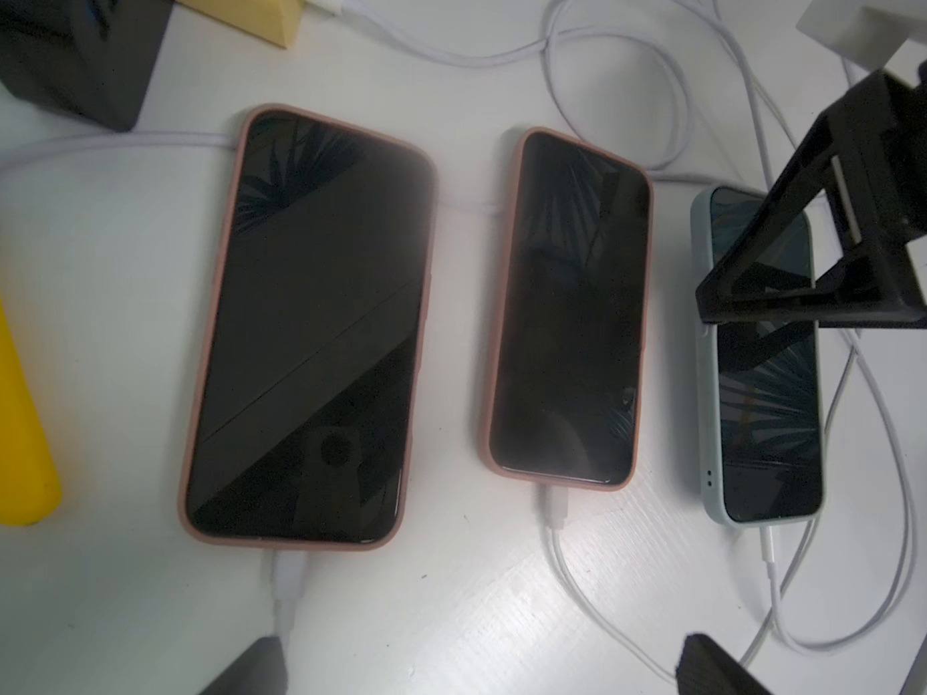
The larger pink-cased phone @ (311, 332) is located 11.5 cm from the end effector's fingertips.
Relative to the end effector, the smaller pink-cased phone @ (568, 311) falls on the right.
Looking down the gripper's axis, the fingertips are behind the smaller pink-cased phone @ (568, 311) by 13.2 cm.
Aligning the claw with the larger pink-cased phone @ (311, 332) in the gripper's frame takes 6.0 cm left and 3.5 cm up.
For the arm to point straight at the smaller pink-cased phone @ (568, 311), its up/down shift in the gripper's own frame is 3.0 cm up.
